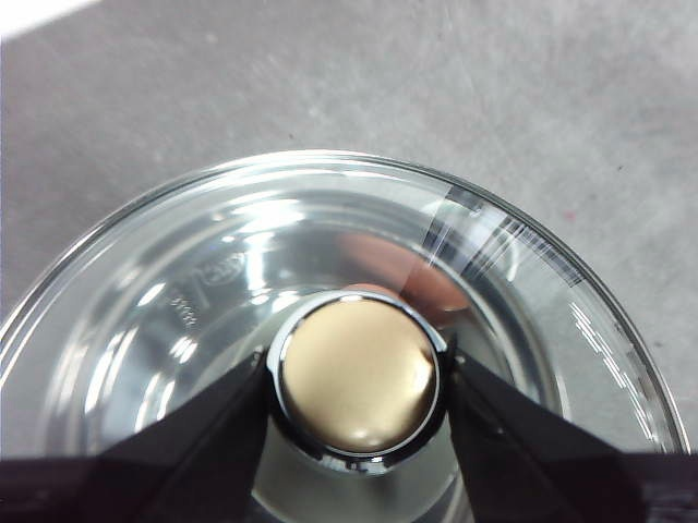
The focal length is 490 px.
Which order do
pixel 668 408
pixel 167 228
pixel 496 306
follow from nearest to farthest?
pixel 668 408 < pixel 167 228 < pixel 496 306

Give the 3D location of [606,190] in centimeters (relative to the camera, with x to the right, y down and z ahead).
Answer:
(24.7, -7.1, 49.3)

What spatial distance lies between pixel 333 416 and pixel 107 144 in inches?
17.57

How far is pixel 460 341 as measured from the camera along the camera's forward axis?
242 mm

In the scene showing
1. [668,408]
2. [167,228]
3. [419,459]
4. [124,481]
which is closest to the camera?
[124,481]

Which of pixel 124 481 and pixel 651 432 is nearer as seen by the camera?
pixel 124 481

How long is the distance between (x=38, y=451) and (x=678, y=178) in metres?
0.573

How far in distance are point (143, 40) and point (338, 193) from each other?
17.00 inches

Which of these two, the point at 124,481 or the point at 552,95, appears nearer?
the point at 124,481

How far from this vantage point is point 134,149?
46.1 centimetres

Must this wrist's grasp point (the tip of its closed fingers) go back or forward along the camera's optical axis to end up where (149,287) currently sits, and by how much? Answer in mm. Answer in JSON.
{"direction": "forward", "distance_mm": 70}

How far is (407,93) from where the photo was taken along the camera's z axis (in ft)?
1.737

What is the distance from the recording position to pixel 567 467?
0.070 meters

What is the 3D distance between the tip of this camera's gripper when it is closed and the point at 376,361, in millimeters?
24

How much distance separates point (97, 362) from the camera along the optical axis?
7.68 inches

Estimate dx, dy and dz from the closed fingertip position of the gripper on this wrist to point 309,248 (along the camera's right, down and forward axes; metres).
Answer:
(-0.022, -0.033, 0.095)

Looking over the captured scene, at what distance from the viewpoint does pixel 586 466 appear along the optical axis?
0.064 metres

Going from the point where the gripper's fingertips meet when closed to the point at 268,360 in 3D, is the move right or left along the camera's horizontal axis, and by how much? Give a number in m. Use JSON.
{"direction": "left", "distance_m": 0.021}

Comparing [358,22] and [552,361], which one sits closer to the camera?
[552,361]

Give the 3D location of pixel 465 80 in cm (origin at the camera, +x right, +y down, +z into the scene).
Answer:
(11.9, -20.1, 54.8)

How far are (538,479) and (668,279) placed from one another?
454 millimetres

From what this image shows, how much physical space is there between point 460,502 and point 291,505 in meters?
0.101

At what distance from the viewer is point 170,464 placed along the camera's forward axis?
74mm

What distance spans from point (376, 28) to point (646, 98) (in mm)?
315

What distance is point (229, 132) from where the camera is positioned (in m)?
0.480

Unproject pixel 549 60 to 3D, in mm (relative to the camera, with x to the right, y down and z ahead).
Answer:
(222, -234, 576)

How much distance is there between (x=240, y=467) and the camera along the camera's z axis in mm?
100
